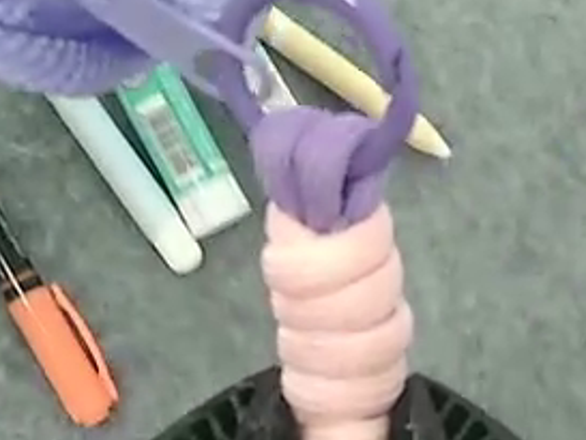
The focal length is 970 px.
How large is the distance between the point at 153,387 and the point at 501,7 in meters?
0.188

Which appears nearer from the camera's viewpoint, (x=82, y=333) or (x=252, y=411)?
(x=252, y=411)

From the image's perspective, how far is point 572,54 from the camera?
0.365 m

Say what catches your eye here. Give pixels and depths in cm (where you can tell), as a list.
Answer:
- zip pull ring (323, 48)
- pencil (355, 84): 32.9 cm

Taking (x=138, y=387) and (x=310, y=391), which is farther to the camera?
(x=138, y=387)

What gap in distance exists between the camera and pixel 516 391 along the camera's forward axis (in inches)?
12.92

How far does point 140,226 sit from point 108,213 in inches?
0.42

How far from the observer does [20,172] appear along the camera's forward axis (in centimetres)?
30.1

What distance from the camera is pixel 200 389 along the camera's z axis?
30.1 centimetres

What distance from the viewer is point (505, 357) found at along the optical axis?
33.0 centimetres

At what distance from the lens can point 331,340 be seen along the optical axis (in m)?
0.116

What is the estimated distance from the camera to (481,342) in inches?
12.94

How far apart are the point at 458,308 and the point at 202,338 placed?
0.088 m

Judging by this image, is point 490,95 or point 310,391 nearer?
point 310,391

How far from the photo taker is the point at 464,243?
335 millimetres

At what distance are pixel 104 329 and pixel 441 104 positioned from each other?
14.0 cm

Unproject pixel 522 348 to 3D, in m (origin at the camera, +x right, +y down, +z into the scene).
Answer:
(0.080, 0.045, 0.332)

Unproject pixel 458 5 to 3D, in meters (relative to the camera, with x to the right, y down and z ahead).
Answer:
(0.061, -0.079, 0.355)
